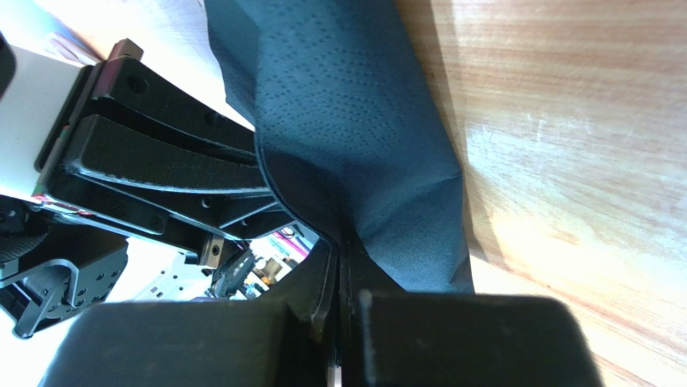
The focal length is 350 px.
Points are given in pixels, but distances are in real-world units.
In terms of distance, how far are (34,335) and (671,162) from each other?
1.073 ft

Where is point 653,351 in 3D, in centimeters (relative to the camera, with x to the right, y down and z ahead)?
(11.6, 5.9, 12.7)

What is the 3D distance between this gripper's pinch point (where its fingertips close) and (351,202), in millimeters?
25

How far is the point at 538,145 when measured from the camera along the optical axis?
0.08m

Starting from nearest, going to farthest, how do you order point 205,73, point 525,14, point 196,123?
point 525,14
point 196,123
point 205,73

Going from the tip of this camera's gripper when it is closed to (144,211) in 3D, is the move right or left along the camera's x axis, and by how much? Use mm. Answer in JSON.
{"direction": "left", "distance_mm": 85}

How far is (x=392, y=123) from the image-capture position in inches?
3.96

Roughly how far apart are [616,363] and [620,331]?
4.2 centimetres

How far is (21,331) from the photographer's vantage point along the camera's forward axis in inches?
8.86

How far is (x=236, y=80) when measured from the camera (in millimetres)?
176

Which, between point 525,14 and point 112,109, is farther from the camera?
point 112,109

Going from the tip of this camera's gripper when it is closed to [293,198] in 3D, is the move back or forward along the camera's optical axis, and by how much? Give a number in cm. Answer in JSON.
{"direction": "back", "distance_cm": 2.8}

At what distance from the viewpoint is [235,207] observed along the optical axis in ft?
0.59

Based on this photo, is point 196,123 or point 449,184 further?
point 196,123

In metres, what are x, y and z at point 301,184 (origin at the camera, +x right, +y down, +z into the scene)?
(-0.013, -0.003, 0.124)

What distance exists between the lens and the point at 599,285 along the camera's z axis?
0.12m

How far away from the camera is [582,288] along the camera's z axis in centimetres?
12.5

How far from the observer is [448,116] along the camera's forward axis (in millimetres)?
98

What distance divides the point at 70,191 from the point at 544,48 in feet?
0.50

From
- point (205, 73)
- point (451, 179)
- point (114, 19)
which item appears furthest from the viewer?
point (114, 19)

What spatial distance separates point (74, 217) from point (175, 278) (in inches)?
14.22

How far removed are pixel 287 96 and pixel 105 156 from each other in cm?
7.6

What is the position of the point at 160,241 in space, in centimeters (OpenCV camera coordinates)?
(-8.9, 2.4, 17.1)

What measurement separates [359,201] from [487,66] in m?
0.07

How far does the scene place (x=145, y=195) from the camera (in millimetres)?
147

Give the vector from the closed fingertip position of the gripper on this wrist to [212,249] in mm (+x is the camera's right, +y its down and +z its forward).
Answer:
(-72, 16, 49)

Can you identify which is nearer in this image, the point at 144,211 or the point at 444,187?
the point at 444,187
